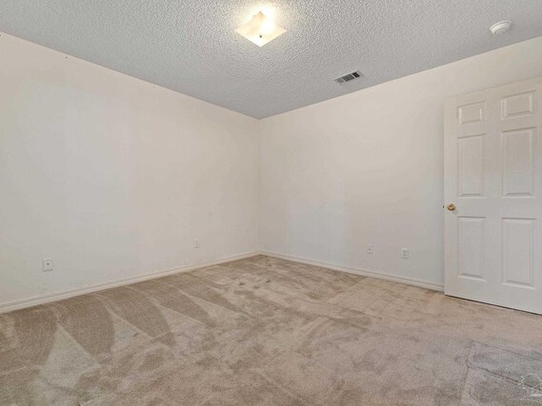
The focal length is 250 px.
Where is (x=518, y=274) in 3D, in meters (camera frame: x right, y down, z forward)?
(2.28, 0.66, 2.35)

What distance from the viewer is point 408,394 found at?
1.34 m

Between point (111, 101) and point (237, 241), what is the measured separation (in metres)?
2.73

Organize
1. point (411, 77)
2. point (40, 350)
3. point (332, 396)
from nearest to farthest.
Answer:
1. point (332, 396)
2. point (40, 350)
3. point (411, 77)

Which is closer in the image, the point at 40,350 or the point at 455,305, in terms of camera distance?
the point at 40,350

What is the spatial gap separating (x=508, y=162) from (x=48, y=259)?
4.61 metres

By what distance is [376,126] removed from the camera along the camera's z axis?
334cm

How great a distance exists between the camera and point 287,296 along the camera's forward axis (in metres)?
2.69

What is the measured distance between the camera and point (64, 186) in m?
2.62

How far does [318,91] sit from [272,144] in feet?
4.43

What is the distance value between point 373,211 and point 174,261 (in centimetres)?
284

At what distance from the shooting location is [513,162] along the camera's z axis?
7.77 feet

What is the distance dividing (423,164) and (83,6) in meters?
3.61

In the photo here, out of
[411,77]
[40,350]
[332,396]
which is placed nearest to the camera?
[332,396]

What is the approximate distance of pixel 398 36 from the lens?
233 centimetres

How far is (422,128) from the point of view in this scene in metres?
3.00

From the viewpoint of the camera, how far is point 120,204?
3.04 m

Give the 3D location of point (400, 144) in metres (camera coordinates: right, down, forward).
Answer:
(1.61, -0.74, 3.16)

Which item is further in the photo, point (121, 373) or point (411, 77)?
point (411, 77)

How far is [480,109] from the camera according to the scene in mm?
2523

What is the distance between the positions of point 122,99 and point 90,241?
1.74 m

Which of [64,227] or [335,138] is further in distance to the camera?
[335,138]

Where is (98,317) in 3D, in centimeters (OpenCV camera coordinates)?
(-152, 101, 219)
